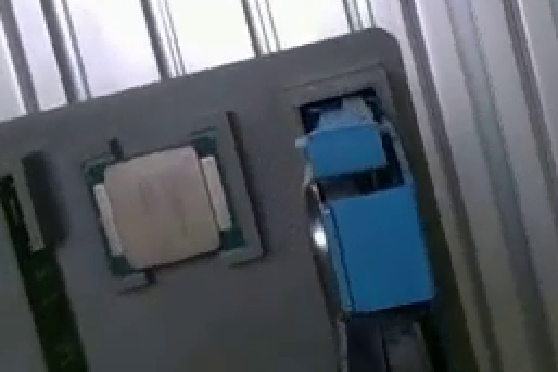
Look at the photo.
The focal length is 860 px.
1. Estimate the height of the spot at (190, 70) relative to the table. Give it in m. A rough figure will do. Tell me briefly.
Relative to the table, the height of the spot at (190, 70) is 0.00 meters.
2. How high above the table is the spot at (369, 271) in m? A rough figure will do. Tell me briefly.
The spot at (369, 271) is 0.15 meters above the table.
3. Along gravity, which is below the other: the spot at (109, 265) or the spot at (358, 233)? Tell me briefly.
The one that's lower is the spot at (109, 265).
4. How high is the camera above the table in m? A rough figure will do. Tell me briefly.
The camera is 0.33 meters above the table.
